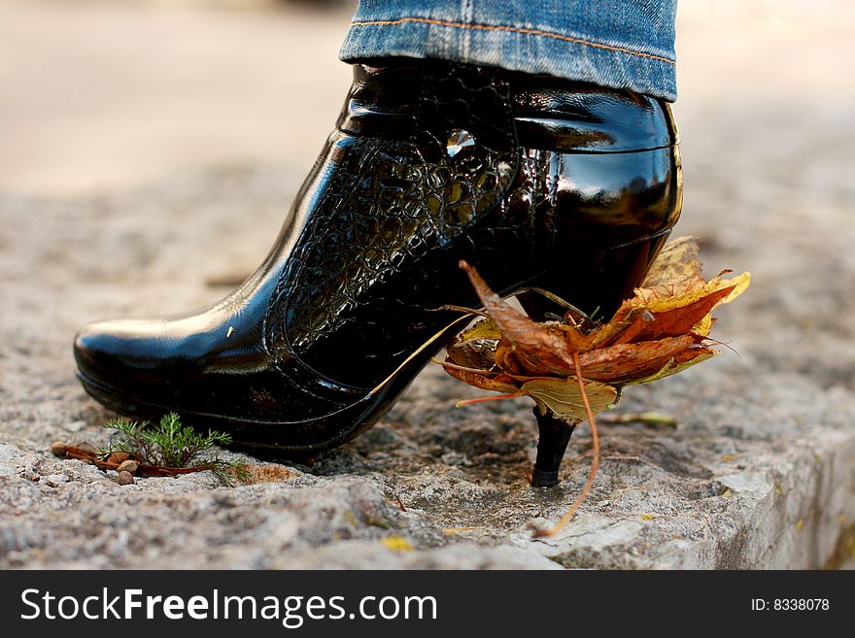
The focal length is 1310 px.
Estimate the true distance between the black patent ankle boot at (x=405, y=251) and the green plant sprout at (x=174, y=447).
a. 218 millimeters
b. 117 millimeters
b
Camera-to-green plant sprout range?
a. 703 millimeters
b. 498 millimeters
b
How far away does the leaf stem at (x=593, y=463) sit from the point where this was shot?
a. 2109 millimeters
b. 453 millimeters
c. 4553 millimeters
d. 977 millimeters
b
How far into the scene is point (x=483, y=167), counting from the camera?
a. 466 millimeters
b. 241 millimeters
a
How far off is the black patent ankle boot from whoever took this picture?
a. 476 millimeters
b. 668 millimeters
a
